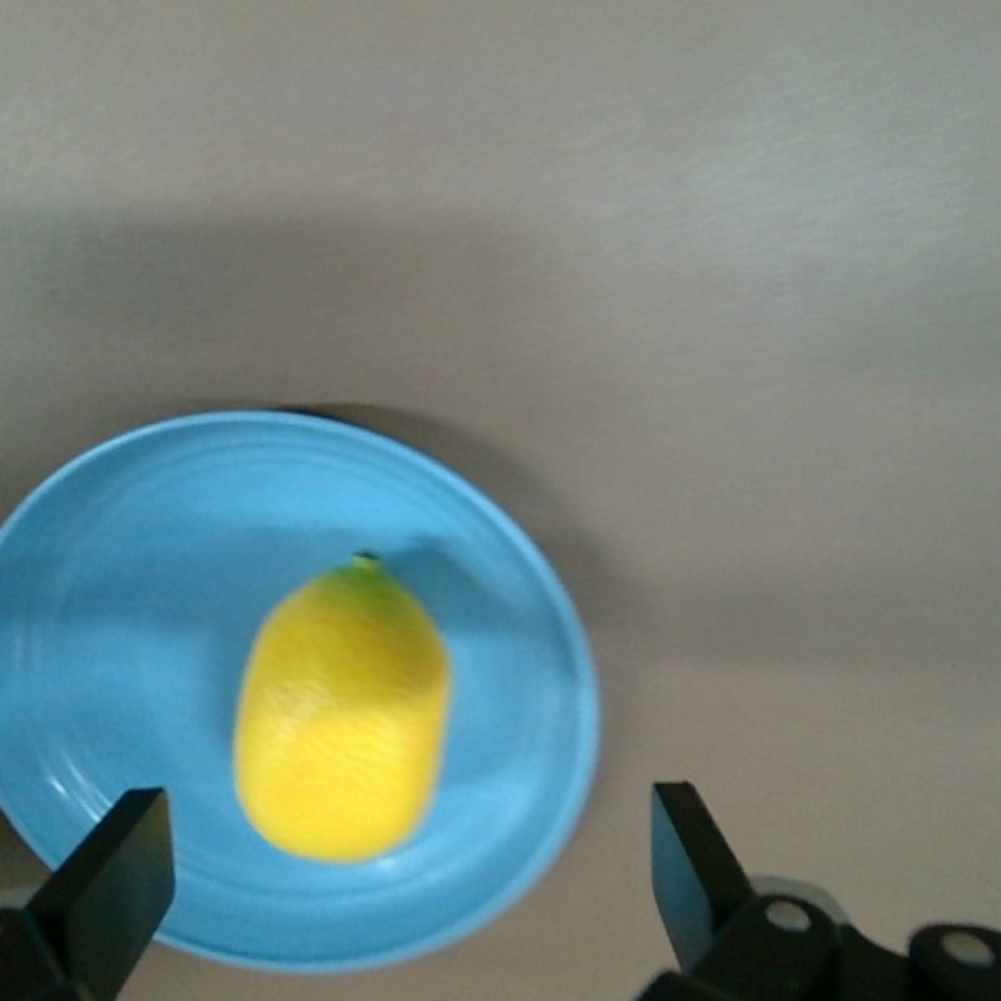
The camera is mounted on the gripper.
**Question:** Is a small rightward camera yaw a good way to centre the lemon?
**Answer:** No.

**Question:** If the image is split into two equal columns numbered 0 and 1 from the right, which holds the lemon, column 1 or column 0?
**Answer:** Column 1.

